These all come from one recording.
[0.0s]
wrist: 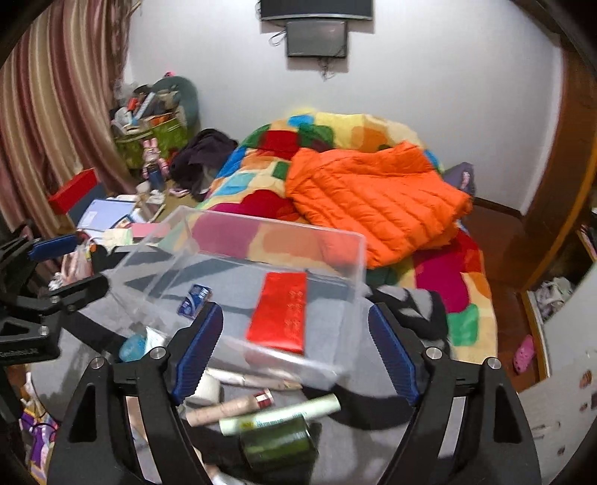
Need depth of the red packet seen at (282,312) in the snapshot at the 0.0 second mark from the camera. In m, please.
About 0.236 m.
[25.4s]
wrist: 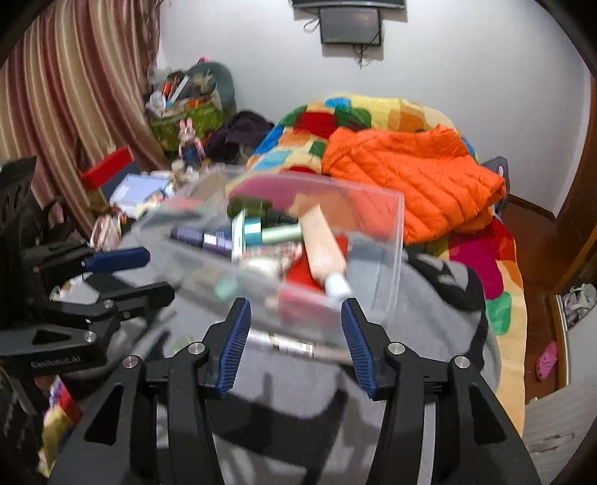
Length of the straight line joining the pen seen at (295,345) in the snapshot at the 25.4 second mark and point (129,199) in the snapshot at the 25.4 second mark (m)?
About 0.897 m.
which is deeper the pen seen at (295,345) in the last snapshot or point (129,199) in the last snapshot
Point (129,199) in the last snapshot.
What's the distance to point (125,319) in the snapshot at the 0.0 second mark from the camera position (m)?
About 0.231 m.
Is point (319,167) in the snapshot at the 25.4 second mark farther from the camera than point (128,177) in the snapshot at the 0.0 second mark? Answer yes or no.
No.
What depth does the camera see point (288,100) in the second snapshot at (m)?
About 1.496 m.
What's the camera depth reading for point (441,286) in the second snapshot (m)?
About 0.204 m.
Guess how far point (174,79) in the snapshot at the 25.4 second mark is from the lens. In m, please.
About 1.365 m.
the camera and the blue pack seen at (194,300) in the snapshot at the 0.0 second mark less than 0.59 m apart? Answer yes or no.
Yes.
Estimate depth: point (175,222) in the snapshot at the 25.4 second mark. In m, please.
About 0.257 m.
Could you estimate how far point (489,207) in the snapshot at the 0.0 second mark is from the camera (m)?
About 1.522 m.
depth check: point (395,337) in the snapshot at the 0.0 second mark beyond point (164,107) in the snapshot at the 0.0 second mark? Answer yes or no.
No.
